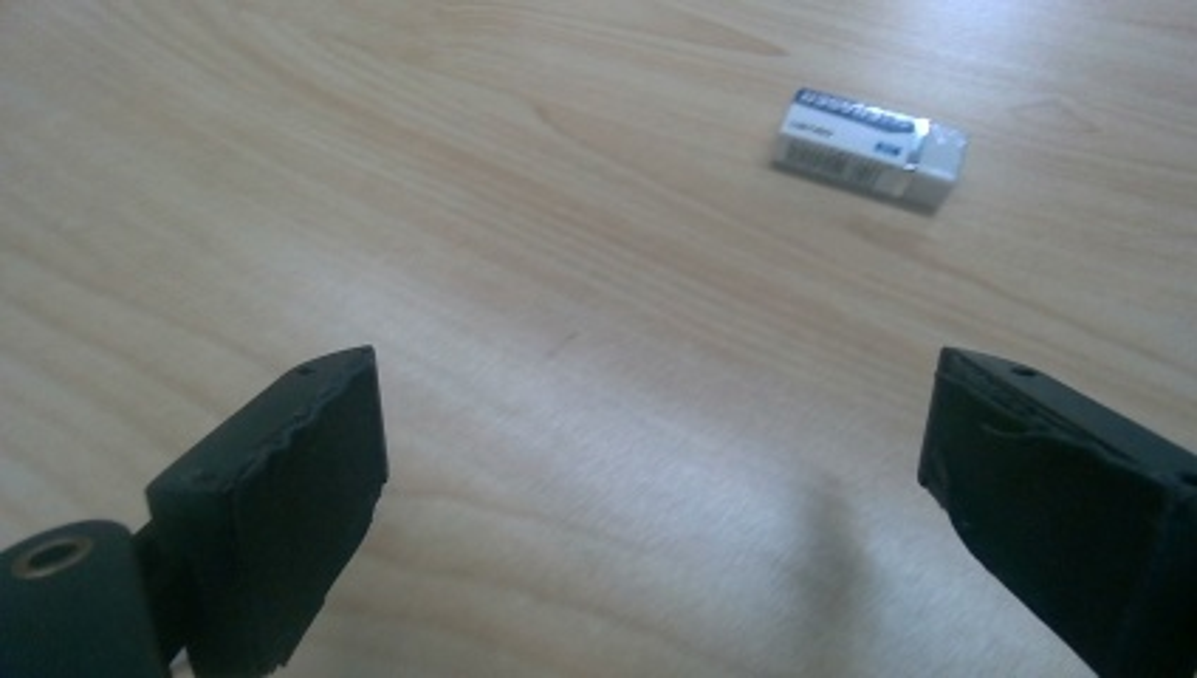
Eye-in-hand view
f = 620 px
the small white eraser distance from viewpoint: 15 cm.
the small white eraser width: 2 cm.
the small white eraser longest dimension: 4 cm.
